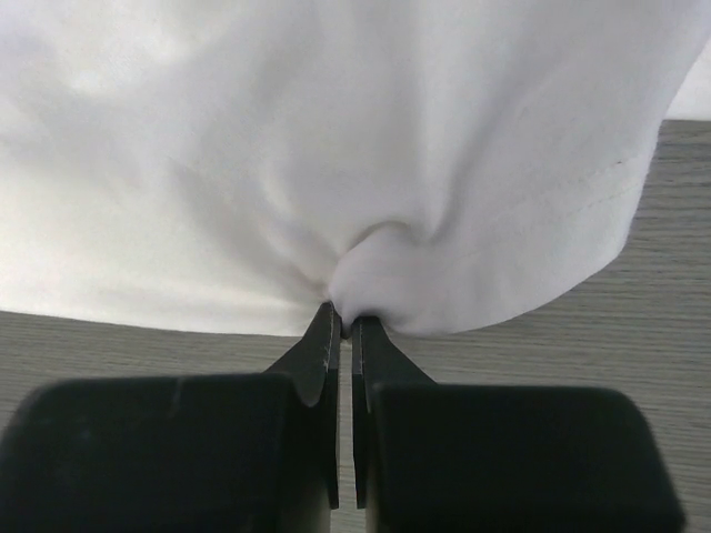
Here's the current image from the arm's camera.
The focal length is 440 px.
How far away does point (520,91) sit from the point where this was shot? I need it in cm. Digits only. 11.6
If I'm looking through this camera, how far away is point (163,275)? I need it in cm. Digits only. 16.0
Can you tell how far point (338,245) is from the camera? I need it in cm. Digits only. 14.4
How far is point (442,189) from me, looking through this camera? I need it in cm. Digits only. 13.0
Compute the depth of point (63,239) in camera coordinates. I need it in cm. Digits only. 16.3
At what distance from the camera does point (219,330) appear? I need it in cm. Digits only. 16.4
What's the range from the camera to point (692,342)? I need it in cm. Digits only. 13.2
